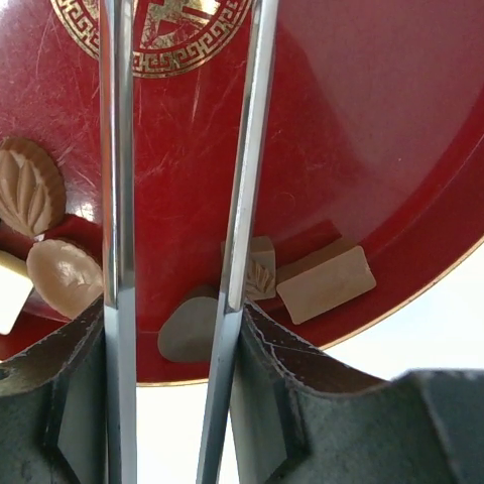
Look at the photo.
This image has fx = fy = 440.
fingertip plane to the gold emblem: 69 mm.
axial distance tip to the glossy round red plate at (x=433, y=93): 64 mm.
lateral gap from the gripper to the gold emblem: Right 4 mm.
